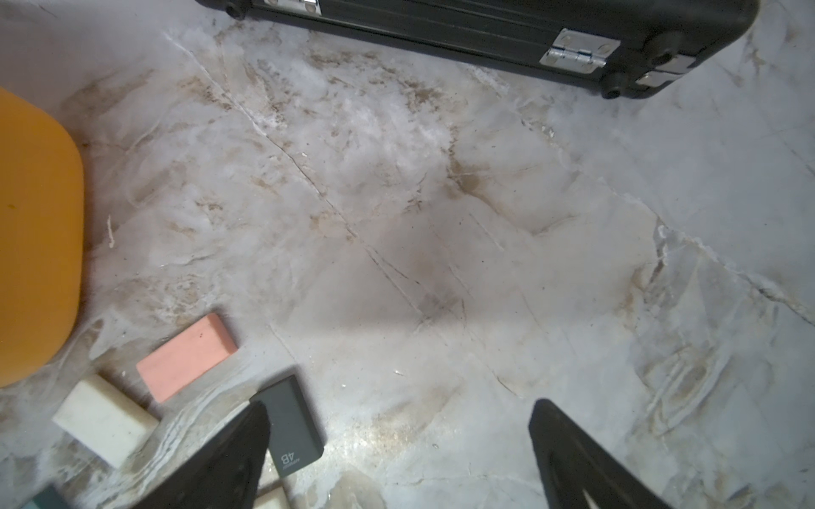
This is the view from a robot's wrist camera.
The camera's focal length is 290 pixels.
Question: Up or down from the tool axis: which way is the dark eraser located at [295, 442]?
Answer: down

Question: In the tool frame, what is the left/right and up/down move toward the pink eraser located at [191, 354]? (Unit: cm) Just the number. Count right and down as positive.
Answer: [-11.6, 2.9]

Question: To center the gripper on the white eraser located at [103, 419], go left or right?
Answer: left

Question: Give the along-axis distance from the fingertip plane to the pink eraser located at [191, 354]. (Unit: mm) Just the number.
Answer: 54

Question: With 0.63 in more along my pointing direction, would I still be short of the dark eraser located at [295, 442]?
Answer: Yes

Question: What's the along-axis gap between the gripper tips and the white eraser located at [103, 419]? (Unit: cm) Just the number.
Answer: 3.5

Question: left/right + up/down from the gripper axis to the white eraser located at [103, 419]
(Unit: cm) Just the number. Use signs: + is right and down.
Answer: [-15.9, 5.4]

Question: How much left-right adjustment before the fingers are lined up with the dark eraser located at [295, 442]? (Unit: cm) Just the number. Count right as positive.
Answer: -5.9

